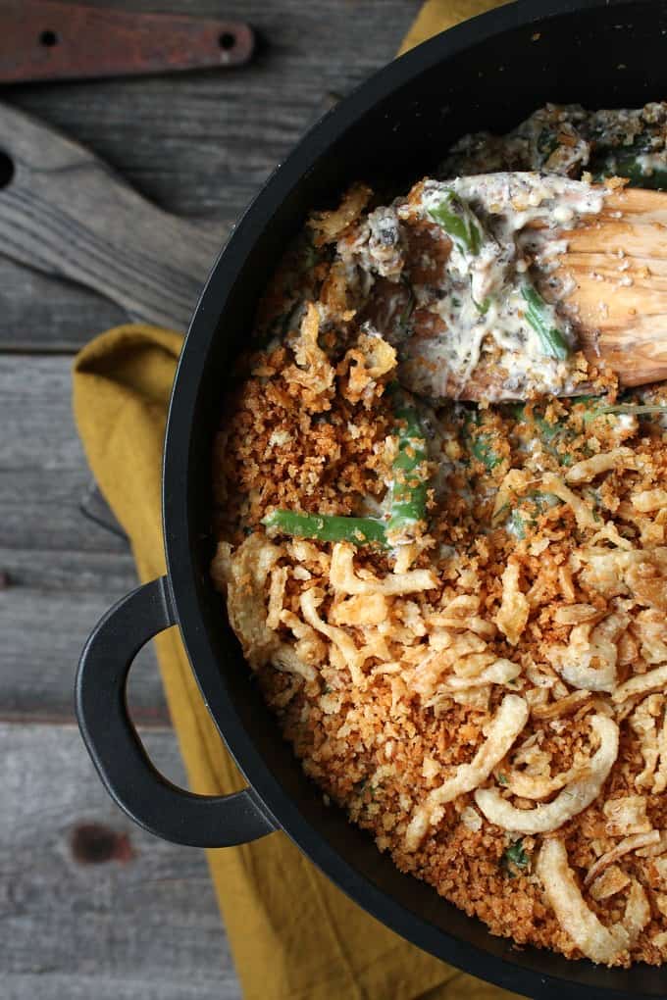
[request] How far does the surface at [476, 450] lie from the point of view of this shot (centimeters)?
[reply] approximately 45.8 centimeters
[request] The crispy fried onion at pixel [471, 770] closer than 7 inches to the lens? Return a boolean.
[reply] false
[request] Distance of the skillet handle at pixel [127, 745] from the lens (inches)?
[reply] approximately 16.6 inches
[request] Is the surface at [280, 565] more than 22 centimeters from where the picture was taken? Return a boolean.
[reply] true
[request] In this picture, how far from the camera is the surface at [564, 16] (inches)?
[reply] approximately 16.5 inches
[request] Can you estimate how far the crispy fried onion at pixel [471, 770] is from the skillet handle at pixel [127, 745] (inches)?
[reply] approximately 4.0 inches
